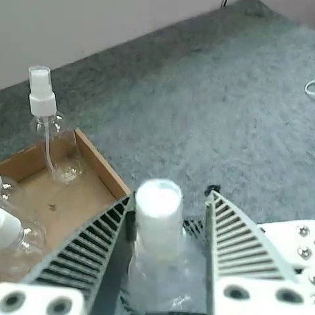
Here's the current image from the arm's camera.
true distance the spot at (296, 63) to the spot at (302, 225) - 47.1 centimetres
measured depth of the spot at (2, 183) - 23.0 centimetres
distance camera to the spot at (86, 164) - 36.7 centimetres
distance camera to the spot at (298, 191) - 35.5 centimetres
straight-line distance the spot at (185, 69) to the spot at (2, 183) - 35.8 centimetres
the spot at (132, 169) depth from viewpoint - 36.5 centimetres
